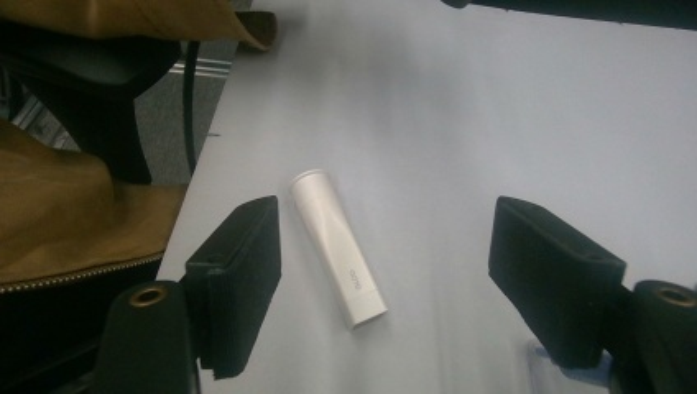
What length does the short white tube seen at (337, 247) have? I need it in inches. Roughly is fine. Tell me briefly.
3in or so.
